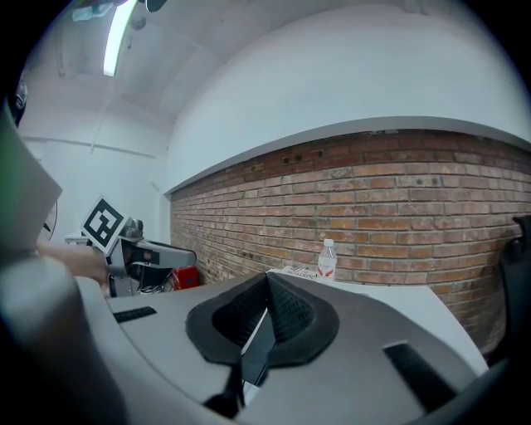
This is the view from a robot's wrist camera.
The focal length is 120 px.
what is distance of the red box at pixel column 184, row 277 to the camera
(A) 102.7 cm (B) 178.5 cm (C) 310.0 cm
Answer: A
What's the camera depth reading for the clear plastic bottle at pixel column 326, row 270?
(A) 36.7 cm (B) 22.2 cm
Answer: A
